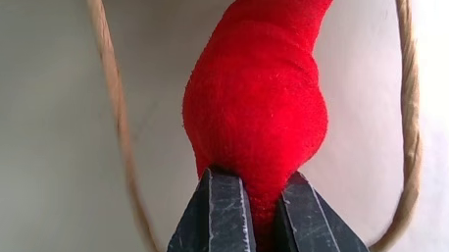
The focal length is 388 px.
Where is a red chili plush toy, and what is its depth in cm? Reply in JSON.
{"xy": [258, 90], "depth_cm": 8.3}
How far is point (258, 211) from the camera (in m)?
0.075
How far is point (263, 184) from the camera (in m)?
0.075
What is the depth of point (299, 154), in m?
0.083
